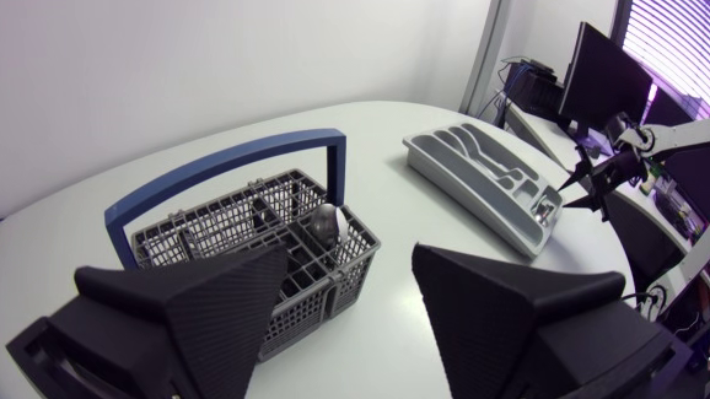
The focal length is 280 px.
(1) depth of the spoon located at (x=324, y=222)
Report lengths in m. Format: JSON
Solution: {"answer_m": 0.25}
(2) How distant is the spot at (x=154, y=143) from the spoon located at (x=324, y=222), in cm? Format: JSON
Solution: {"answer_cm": 52}
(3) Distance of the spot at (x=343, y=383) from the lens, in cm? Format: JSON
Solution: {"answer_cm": 26}
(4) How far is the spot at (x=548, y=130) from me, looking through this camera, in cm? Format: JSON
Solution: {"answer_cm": 102}
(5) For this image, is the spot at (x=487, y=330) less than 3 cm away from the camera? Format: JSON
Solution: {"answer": false}
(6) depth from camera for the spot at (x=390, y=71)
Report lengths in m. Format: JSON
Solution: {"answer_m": 0.88}
